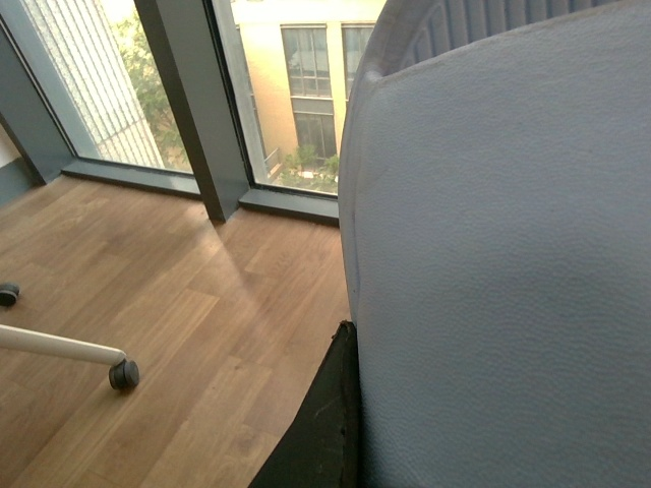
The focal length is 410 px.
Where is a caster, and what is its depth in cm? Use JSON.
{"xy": [123, 375], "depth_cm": 79.1}
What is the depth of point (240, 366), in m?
0.808
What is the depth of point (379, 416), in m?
0.067
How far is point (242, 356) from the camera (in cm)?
82.5
